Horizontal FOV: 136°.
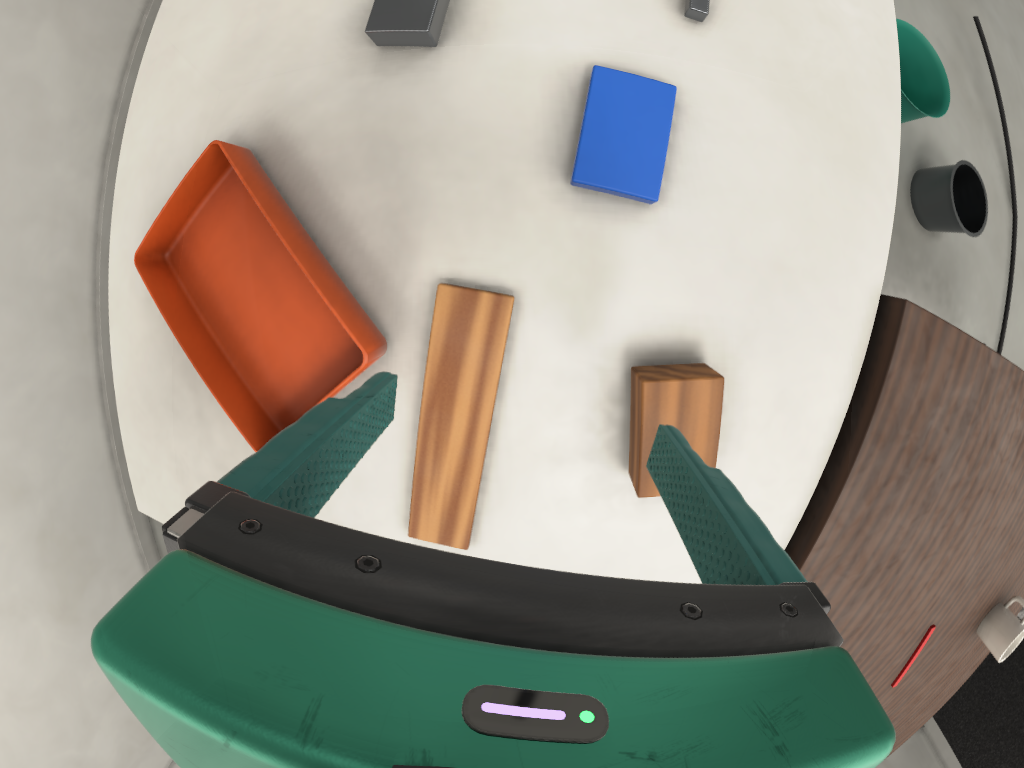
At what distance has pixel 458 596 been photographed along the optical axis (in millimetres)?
64

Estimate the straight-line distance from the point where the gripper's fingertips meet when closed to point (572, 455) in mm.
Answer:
140

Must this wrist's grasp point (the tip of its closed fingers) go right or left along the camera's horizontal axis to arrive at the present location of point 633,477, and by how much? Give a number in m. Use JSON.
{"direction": "right", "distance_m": 0.085}

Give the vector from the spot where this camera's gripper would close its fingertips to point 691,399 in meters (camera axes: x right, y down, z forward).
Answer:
(0.115, -0.008, 0.068)

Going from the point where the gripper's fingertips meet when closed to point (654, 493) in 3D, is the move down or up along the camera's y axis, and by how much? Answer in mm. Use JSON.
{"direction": "down", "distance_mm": 61}

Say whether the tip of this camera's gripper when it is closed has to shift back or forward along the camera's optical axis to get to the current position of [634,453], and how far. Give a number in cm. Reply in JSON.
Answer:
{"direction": "forward", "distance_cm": 10.1}

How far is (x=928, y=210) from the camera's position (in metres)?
0.75

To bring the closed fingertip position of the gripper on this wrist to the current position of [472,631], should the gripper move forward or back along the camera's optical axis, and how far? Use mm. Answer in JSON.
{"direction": "back", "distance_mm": 150}

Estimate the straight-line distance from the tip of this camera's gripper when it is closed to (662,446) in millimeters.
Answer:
66

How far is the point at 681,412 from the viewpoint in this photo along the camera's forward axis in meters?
0.28

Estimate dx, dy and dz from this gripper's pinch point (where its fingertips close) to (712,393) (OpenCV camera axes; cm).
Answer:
(13.0, -1.2, 6.6)

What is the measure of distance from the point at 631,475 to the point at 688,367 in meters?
0.09

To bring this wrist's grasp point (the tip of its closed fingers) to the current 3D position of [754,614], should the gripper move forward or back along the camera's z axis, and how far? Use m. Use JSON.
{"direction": "back", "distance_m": 0.141}

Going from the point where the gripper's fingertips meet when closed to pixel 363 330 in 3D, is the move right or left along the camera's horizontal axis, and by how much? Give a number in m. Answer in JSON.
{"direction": "left", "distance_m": 0.110}

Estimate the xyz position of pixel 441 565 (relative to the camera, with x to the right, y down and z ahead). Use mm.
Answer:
(-12, 32, 71)

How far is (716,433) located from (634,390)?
0.221ft

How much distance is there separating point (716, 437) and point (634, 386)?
0.07 meters

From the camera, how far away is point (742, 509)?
12.9cm

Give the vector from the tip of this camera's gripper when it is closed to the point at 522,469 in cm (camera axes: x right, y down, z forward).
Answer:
(0.2, 5.0, 13.5)

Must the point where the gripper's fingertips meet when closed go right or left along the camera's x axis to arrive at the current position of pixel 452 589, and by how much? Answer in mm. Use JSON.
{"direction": "left", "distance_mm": 17}
